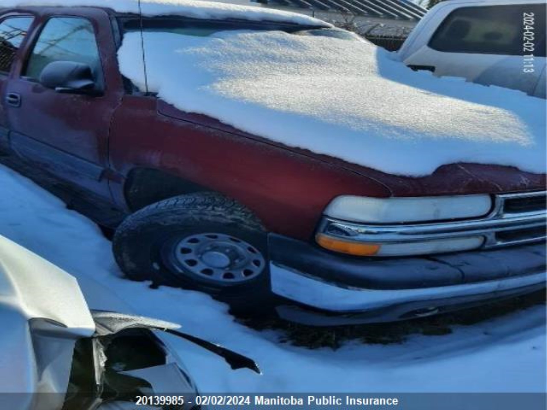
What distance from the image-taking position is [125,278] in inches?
114

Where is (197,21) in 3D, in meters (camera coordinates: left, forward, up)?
(0.49, 3.52, 1.19)

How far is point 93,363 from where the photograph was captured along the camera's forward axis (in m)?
1.37

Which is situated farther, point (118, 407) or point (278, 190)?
point (278, 190)

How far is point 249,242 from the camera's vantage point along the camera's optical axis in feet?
8.23

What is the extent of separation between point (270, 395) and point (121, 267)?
117 centimetres

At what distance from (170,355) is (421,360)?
1238mm

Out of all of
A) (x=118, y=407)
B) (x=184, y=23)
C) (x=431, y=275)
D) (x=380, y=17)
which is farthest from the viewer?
(x=380, y=17)

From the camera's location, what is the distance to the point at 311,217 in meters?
2.25

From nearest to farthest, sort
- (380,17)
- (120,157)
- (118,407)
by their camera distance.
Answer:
(118,407) → (120,157) → (380,17)

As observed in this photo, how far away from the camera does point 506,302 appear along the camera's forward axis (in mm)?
2980

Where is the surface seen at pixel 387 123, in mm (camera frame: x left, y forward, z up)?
(-514, 2441, 365)

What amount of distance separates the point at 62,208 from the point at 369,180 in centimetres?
243

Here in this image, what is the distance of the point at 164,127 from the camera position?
265 cm

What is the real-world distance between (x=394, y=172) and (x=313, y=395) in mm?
957

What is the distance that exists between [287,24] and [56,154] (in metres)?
1.92

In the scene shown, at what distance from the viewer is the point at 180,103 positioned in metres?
2.64

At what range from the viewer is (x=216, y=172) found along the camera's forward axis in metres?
2.46

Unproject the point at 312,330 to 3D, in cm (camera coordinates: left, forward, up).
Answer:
(-19, 262, -60)

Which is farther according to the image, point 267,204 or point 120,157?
point 120,157

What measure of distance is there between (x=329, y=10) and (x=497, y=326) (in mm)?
9746

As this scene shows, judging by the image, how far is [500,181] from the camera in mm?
2324

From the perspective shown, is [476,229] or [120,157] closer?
[476,229]
